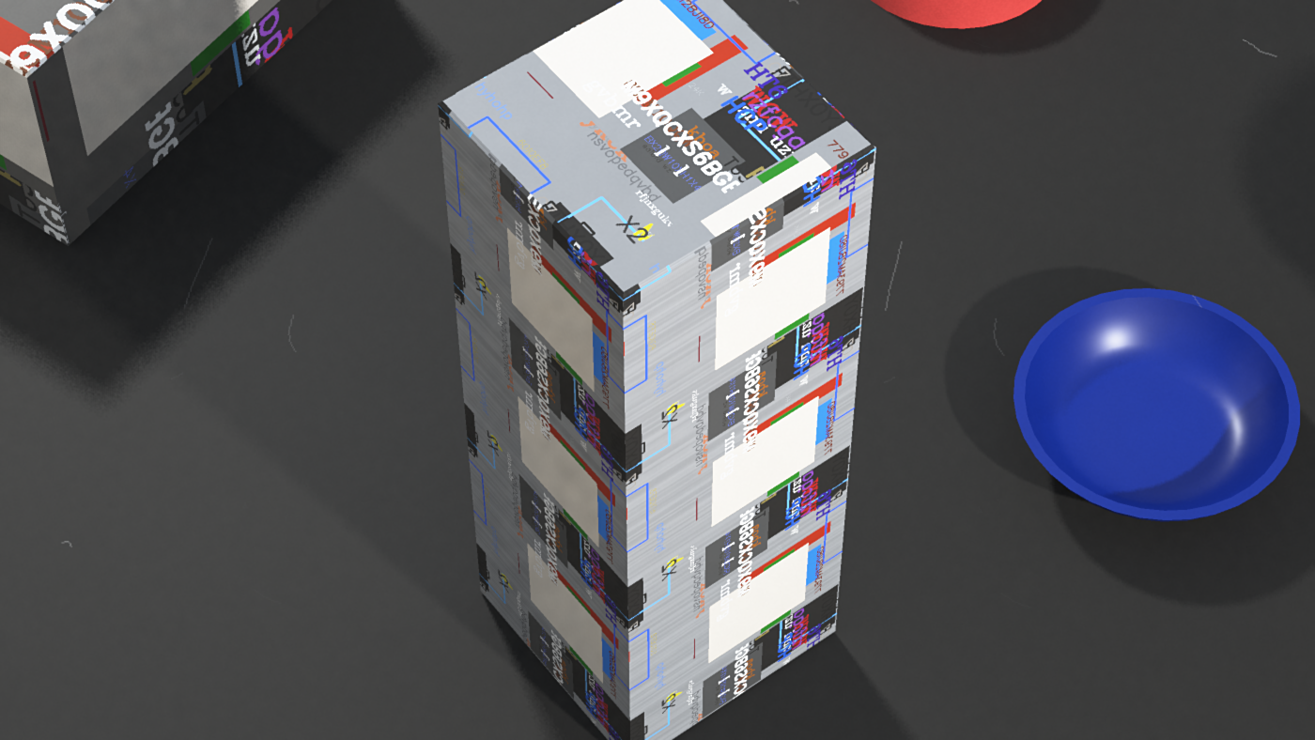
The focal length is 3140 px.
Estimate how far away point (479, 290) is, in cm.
70.6
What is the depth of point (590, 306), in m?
0.65
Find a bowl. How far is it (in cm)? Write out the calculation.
Pixel: (1156, 404)
Edge pixels: (1017, 370), (1295, 439)
Apparent span = √((1295 − 1017)² + (439 − 370)²) = 286 px
Real span ≈ 7.6 cm
Depth = focal length × real span / apparent span = 3140 × 7.6 / 286 = 83.4 cm
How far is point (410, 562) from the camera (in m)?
0.83
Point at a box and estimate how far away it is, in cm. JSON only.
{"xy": [657, 353], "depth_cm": 66.1}
